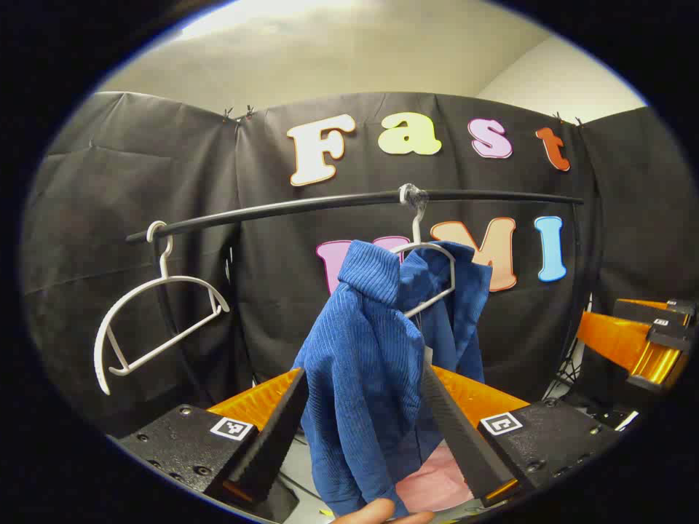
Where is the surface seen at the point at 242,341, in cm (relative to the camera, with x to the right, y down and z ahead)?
(-41.2, 34.3, 77.8)

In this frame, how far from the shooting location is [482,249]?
667 millimetres

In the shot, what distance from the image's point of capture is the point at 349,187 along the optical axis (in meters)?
0.745

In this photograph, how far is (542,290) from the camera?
25.12 inches

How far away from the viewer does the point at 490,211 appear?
662 millimetres

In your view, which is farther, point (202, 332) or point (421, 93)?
point (421, 93)

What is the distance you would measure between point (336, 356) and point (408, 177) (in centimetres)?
70.8

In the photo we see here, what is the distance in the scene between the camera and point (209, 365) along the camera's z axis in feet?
1.828

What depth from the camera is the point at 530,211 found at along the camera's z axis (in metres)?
0.636

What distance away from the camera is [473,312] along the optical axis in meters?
0.344

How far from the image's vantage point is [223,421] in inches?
2.37

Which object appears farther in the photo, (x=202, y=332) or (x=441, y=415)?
(x=202, y=332)

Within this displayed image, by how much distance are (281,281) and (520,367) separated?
1006 mm

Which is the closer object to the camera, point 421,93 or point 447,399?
point 447,399

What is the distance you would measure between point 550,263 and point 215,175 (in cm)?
129.4

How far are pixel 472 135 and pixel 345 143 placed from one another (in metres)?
0.482

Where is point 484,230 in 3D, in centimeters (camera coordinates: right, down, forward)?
(44.1, -12.0, 66.6)

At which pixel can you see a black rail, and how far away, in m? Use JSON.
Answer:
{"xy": [348, 201], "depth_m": 0.277}
